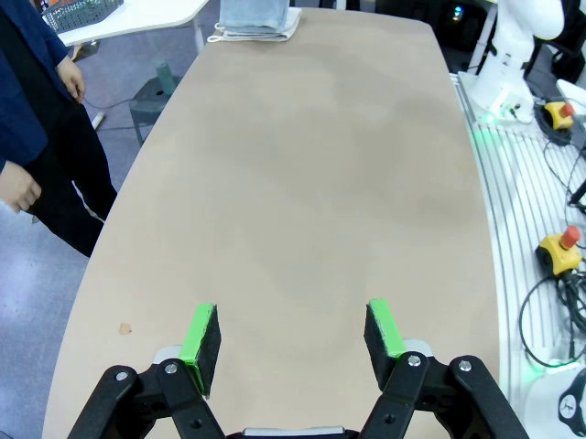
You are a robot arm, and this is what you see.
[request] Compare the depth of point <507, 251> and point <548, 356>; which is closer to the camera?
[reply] point <548, 356>
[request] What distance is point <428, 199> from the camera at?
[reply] 0.48 metres
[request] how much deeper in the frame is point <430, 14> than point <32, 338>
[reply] 0.32 metres
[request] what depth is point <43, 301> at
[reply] 1.30 metres
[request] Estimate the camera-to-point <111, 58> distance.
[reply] 2.40 metres
